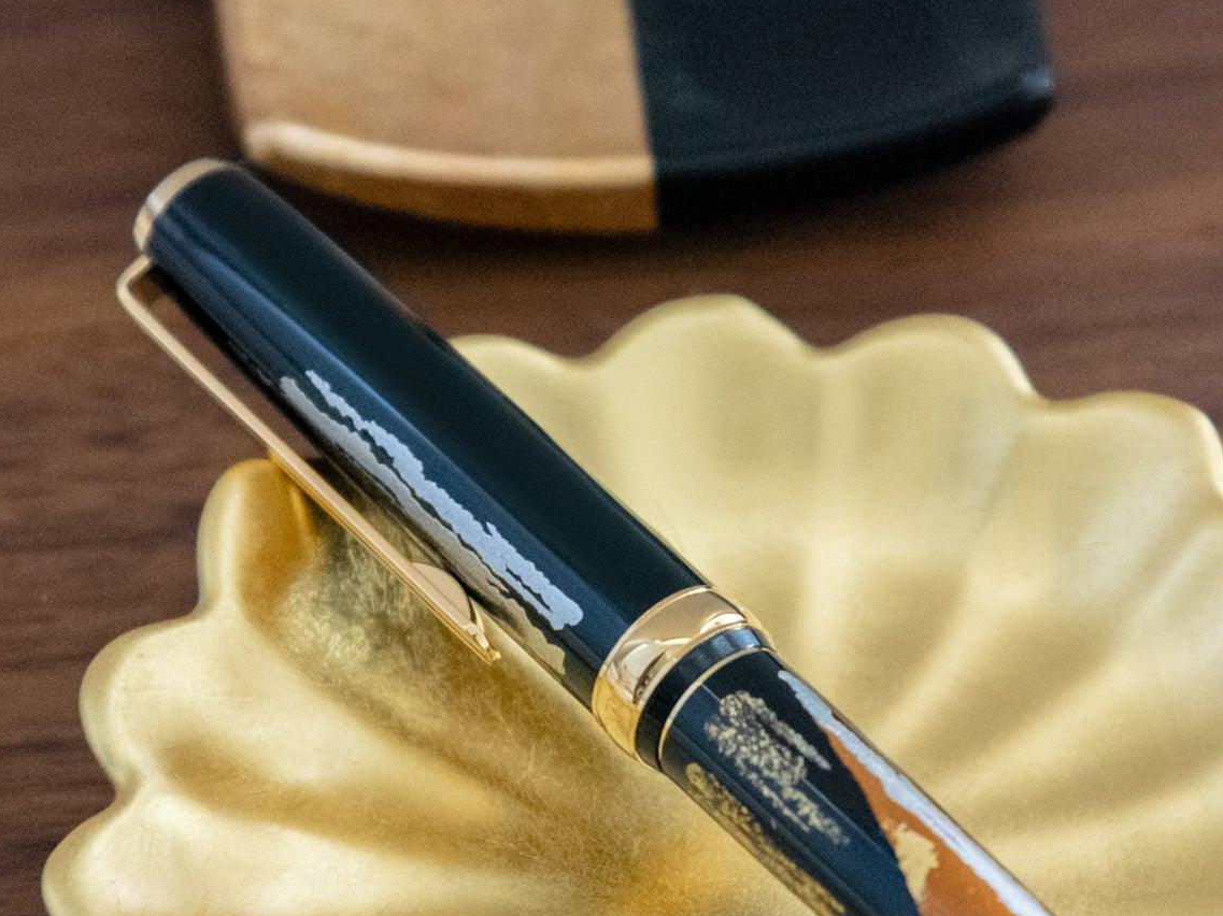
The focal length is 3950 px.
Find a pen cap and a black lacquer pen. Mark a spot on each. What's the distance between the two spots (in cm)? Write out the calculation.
Pen cap: at (407, 420), depth: about 30.7 cm
Black lacquer pen: at (762, 767), depth: about 29.1 cm
Gap in the image plane: about 3.8 cm
Depth gap = 30.7 - 29.1 = 1.6 cm
Total distance = sqrt(gap in the image plane^2 + depth gap^2) = sqrt(3.8^2 + 1.6^2) = 4.1 cm
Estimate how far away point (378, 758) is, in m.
0.312
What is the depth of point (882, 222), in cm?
37.0
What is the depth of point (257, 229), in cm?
31.4
